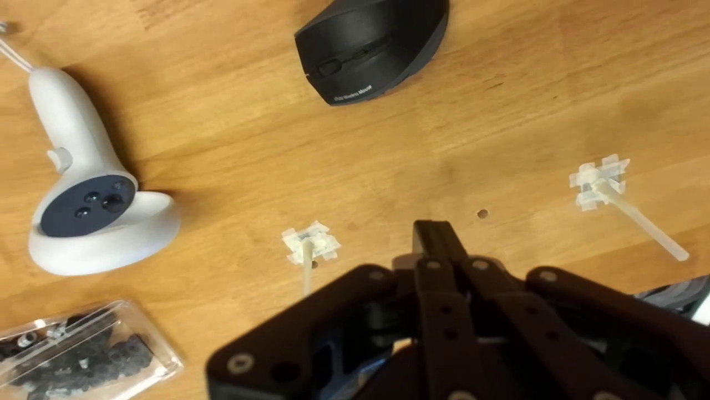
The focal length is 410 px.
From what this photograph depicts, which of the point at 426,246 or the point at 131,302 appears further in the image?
the point at 131,302

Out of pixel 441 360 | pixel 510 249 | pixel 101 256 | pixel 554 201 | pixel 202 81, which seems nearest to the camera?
pixel 441 360

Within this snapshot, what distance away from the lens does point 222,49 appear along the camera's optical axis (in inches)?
10.92

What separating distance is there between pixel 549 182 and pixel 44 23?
386mm

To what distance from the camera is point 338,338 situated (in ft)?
0.338

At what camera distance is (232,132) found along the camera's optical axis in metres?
0.308

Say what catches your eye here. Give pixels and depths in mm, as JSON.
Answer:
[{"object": "mouse", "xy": [374, 46], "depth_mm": 247}]

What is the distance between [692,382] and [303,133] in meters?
0.266

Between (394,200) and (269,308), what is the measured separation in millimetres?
169

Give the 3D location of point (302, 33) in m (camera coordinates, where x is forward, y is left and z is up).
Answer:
(0.256, 0.034, 0.106)

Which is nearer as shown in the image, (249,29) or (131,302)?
(249,29)

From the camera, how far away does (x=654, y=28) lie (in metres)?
0.282

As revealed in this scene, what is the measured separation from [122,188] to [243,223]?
0.311 ft

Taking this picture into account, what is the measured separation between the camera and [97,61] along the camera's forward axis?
278mm

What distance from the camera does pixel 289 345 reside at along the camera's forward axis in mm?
91

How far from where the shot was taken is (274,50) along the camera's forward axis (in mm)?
279

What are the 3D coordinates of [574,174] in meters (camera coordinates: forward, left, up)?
(0.339, -0.181, 0.023)

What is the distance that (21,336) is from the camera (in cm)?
39.9
